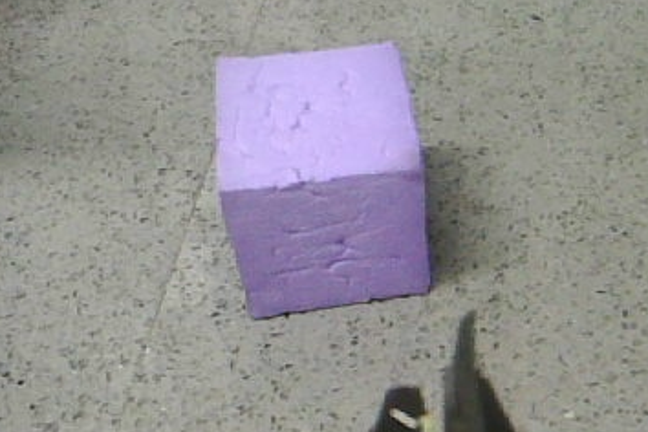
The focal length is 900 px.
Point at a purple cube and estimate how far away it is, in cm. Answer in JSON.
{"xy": [323, 185], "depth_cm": 25.3}
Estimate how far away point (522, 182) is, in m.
0.329
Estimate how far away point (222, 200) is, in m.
0.251
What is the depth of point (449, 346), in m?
0.282
